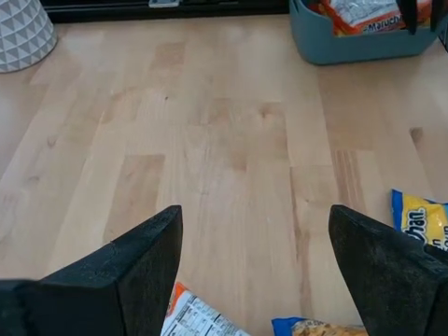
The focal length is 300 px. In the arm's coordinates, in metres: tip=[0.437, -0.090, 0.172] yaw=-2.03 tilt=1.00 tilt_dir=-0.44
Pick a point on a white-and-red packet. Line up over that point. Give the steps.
White-and-red packet: pixel (198, 318)
Spot straight below the gripper: (253, 320)
Offset right in the picture ≈ -0.039 m
Offset up in the picture ≈ -0.005 m
Picture right, in the arm's axes = (cos(yaw), sin(yaw)) = (cos(-2.03), sin(-2.03)) = (-0.443, -0.896)
Picture up, in the arm's axes = (-sin(yaw), cos(yaw)) = (0.896, -0.443)
Move = offset right · picture right + offset up · picture up = -0.039 · (-0.443, -0.896) + (-0.005) · (0.896, -0.443) = (0.013, 0.037) m
Goal = tip + move = (0.437, -0.090) + (0.013, 0.037) = (0.450, -0.053) m
Length of the move = √(0.013² + 0.037²) = 0.039 m
Already lined up (within 0.02 m)? 0.039 ≥ 0.02, so no
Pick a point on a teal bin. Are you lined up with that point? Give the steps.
Teal bin: pixel (369, 42)
Spot straight below the gripper: (253, 320)
Offset right in the picture ≈ 0.160 m
Offset up in the picture ≈ 0.306 m
Picture right, in the arm's axes = (cos(yaw), sin(yaw)) = (cos(-2.03), sin(-2.03)) = (-0.443, -0.896)
Picture up, in the arm's axes = (-sin(yaw), cos(yaw)) = (0.896, -0.443)
Move = offset right · picture right + offset up · picture up = 0.160 · (-0.443, -0.896) + 0.306 · (0.896, -0.443) = (0.203, -0.279) m
Goal = tip + move = (0.437, -0.090) + (0.203, -0.279) = (0.640, -0.369) m
Length of the move = √(0.203² + (-0.279)²) = 0.345 m
Lined up (within 0.02 m)? 0.345 ≥ 0.02, so no
